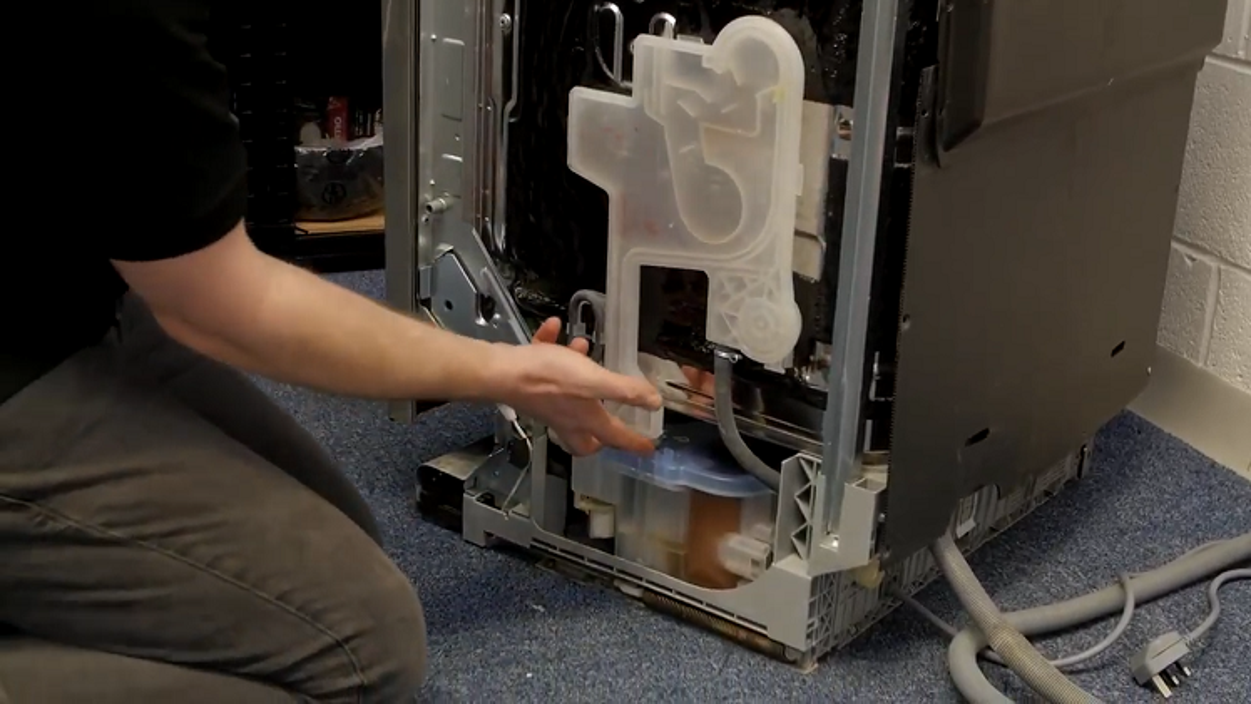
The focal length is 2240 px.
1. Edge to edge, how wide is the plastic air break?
About 0.19 m.
